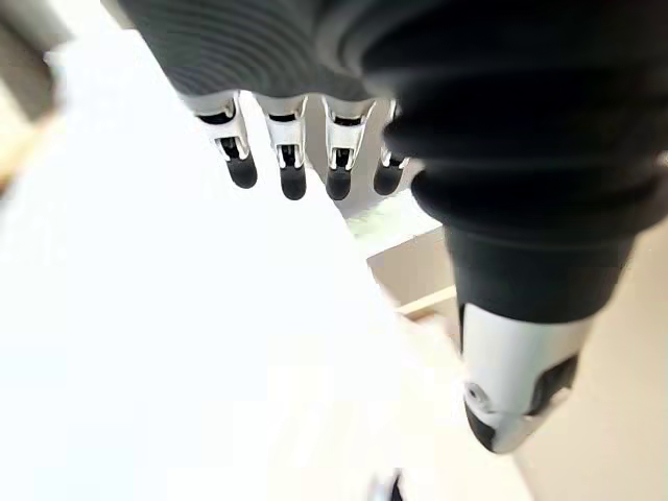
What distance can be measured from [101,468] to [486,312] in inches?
9.90

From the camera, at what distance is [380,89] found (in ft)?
0.207

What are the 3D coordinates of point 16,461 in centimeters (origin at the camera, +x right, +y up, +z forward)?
(-20.6, -12.2, 20.2)

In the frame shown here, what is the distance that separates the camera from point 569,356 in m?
0.069

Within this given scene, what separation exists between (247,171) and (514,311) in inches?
5.67

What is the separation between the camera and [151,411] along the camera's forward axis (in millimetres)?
216

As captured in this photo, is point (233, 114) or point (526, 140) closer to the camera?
point (526, 140)

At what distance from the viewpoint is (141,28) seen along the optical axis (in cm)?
7.2

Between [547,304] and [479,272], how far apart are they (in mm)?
13

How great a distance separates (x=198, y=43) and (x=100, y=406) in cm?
24.1

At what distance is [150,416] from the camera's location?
21.5 cm

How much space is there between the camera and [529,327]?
62 mm

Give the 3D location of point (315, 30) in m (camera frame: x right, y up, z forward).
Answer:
(-0.005, 0.044, 0.061)

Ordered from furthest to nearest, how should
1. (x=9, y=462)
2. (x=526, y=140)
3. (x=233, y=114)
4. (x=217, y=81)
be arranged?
(x=9, y=462)
(x=233, y=114)
(x=217, y=81)
(x=526, y=140)

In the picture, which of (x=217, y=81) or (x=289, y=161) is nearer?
(x=217, y=81)

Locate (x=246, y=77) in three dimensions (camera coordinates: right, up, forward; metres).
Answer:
(-0.024, 0.048, 0.081)

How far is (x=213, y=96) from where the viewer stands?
9.4cm

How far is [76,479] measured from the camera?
0.652 ft

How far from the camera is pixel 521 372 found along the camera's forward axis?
0.075 meters

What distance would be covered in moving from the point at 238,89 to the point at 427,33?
5.7cm

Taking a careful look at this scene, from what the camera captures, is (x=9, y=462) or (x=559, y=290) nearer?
(x=559, y=290)

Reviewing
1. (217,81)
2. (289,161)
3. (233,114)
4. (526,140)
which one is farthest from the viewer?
(289,161)

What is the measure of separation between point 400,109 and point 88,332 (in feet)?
0.915
